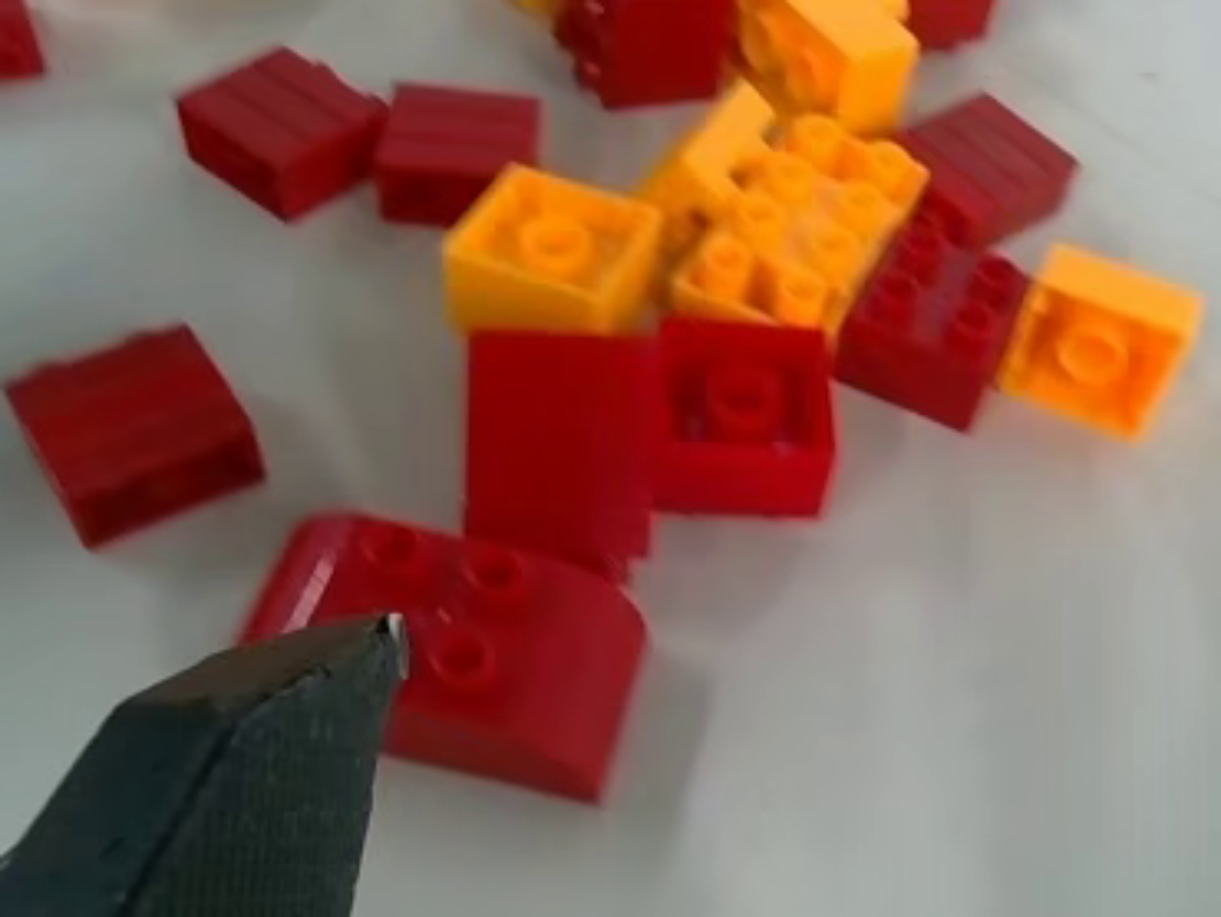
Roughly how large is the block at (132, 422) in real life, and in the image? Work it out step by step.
Real span: about 3.1 cm
Edge pixels: (104, 350), (170, 515)
Apparent span = sqrt((170 - 104)^2 + (515 - 350)^2) = 178 px
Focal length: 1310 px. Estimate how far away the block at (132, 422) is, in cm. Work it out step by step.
Depth = focal length * real span / apparent span = 1310 * 3.1 / 178 = 22.8 cm
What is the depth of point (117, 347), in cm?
21.8
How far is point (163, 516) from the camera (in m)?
0.216
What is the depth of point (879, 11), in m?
0.296
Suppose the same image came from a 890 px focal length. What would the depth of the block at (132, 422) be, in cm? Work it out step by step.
Depth = focal length * real span / apparent span = 890 * 3.1 / 178 = 15.5 cm
